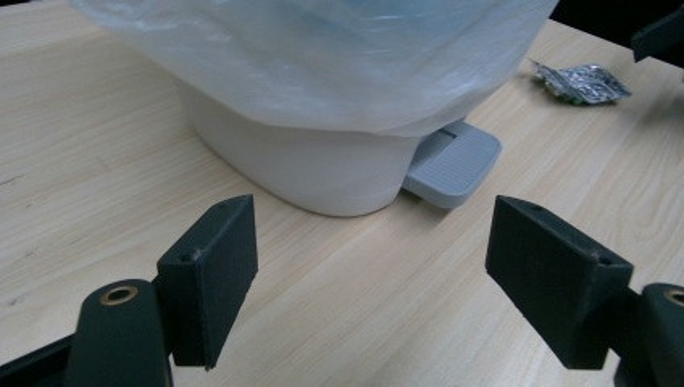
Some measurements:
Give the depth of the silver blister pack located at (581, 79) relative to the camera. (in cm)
33.1 centimeters
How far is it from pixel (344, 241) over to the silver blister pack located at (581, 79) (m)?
0.298 meters
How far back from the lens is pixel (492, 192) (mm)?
230 millimeters
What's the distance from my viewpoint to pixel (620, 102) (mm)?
328 millimeters
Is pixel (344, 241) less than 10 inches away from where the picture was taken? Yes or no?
Yes
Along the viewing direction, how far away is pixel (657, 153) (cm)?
27.7 centimeters
